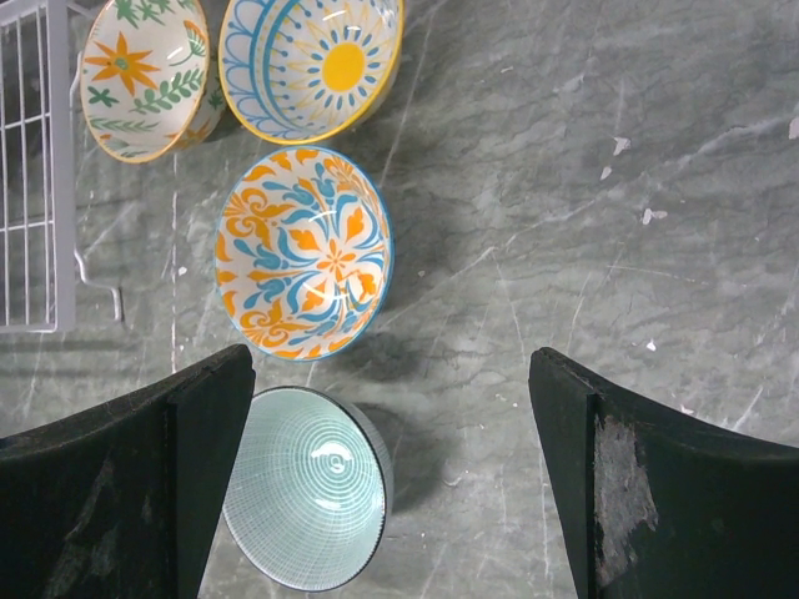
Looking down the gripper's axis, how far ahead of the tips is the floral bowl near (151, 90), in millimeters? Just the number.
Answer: 277
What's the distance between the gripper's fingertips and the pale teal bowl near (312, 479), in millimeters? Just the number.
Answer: 205
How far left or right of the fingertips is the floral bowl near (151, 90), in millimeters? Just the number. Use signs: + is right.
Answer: -196
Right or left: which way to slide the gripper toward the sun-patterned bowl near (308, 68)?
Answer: left
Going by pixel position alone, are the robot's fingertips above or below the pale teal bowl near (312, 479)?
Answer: above
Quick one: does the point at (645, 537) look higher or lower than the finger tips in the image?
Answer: lower
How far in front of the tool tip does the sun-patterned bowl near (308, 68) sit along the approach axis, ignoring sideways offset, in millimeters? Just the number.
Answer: 239
